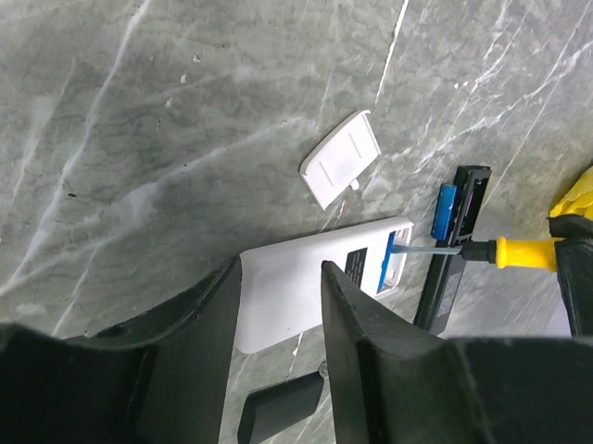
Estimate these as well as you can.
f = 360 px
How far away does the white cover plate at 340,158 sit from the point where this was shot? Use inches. 7.6 inches
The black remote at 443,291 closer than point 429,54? no
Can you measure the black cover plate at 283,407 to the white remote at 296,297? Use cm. 9.4 centimetres
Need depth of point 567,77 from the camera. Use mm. 324 millimetres
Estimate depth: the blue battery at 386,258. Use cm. 23.1 centimetres
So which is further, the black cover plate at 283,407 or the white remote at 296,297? the black cover plate
